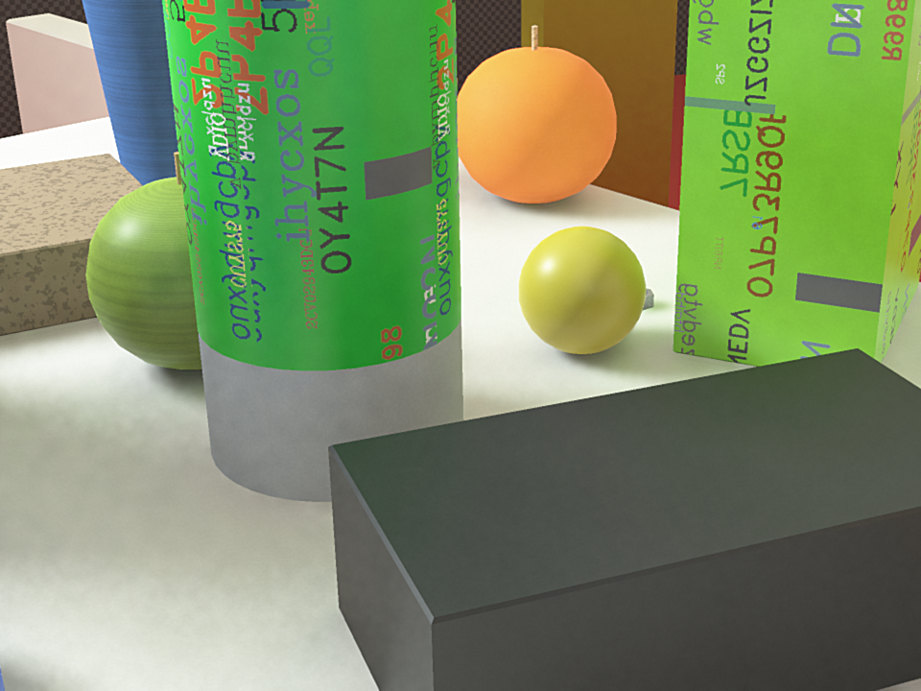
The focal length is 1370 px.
Distance between the ball at pixel column 581, row 290 and pixel column 152, row 9 please
Roughly is fine. 0.25m
Distance between pixel column 463, row 10 and pixel column 854, row 361 please
Roughly is fine. 3.54m
Distance between pixel column 134, row 108 and pixel column 439, row 422 please
Roughly is fine. 0.28m
